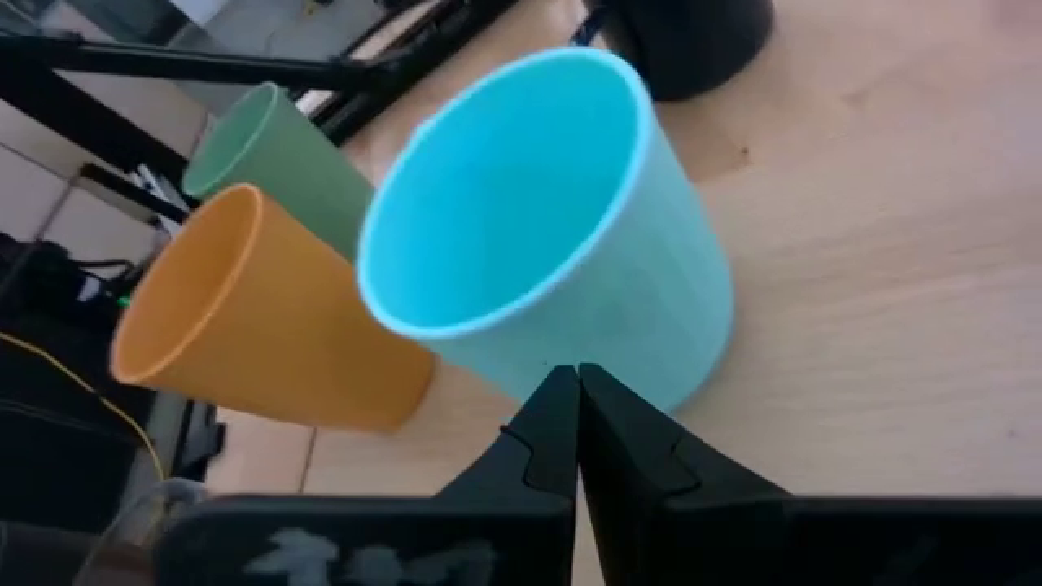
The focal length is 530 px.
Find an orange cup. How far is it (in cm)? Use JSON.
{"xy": [248, 334], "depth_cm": 16.8}
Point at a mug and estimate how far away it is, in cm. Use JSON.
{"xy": [494, 218], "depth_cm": 18.4}
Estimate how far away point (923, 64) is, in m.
0.23
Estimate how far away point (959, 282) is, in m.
0.14
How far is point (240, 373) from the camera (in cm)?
17.4
